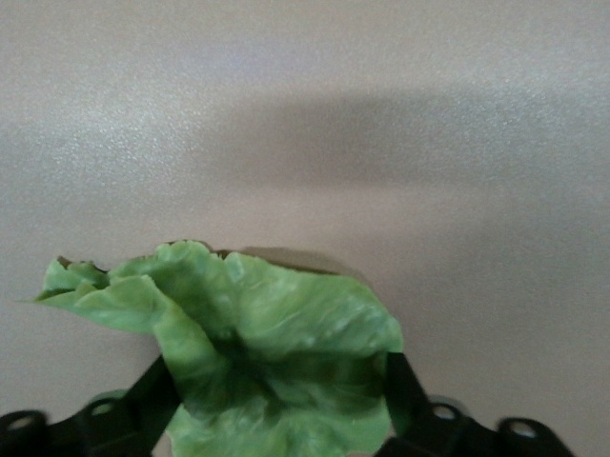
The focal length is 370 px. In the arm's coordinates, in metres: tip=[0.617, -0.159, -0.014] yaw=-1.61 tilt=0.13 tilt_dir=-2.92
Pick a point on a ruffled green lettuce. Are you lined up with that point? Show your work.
Ruffled green lettuce: pixel (274, 349)
Spot straight below the gripper: (284, 372)
Offset right in the image ~ -0.002 m
Offset up in the image ~ 0.027 m
Image right, in the arm's axes = (cos(yaw), sin(yaw)) = (cos(-1.61), sin(-1.61)) = (-0.039, -0.999)
Image up, in the arm's axes = (-sin(yaw), cos(yaw)) = (0.999, -0.039)
Move = offset right * image right + offset up * image up = -0.002 * (-0.039, -0.999) + 0.027 * (0.999, -0.039) = (0.027, 0.001) m
New position = tip + move = (0.617, -0.159) + (0.027, 0.001) = (0.644, -0.158) m
Length of the move = sqrt(0.027**2 + 0.001**2) = 0.027 m
Lined up (within 0.02 m)? 0.027 >= 0.02, so no
